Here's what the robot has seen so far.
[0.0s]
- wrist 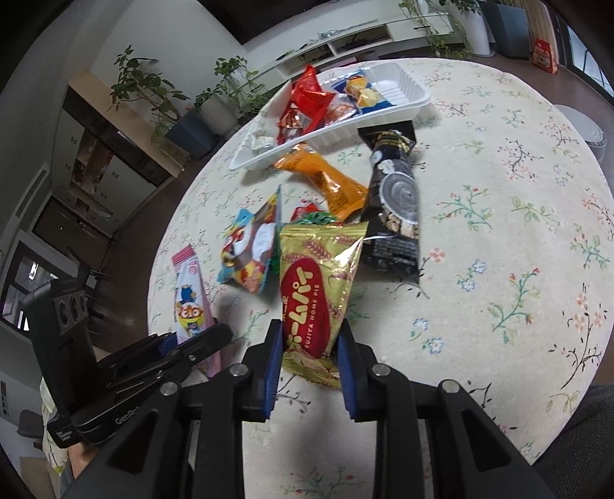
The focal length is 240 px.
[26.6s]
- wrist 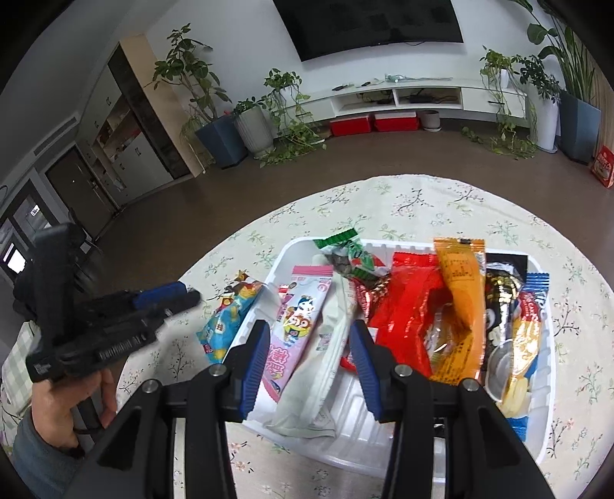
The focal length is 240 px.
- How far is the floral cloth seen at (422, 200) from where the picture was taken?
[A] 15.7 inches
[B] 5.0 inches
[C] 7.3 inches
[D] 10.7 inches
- [D] 10.7 inches
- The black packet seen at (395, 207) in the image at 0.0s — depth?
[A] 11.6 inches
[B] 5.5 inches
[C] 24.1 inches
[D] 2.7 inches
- [B] 5.5 inches
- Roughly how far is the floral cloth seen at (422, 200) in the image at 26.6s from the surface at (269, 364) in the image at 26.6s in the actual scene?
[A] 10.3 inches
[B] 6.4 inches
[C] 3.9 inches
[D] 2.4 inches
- [A] 10.3 inches
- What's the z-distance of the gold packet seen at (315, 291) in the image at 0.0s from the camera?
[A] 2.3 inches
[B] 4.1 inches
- [B] 4.1 inches
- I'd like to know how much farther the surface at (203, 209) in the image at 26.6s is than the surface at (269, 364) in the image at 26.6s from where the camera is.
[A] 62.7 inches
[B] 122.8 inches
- [A] 62.7 inches
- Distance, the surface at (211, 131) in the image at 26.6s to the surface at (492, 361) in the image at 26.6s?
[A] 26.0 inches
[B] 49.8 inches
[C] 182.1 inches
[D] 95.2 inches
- [D] 95.2 inches
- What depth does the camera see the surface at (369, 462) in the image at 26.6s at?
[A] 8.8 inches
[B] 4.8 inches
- [B] 4.8 inches
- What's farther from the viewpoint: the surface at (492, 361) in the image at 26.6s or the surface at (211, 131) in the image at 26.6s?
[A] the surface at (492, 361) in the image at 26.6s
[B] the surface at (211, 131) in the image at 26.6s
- [B] the surface at (211, 131) in the image at 26.6s
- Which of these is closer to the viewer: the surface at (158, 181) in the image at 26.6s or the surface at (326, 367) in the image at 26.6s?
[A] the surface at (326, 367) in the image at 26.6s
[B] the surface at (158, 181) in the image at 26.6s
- [A] the surface at (326, 367) in the image at 26.6s
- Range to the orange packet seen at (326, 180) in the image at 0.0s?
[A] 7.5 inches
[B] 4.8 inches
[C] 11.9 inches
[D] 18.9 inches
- [A] 7.5 inches
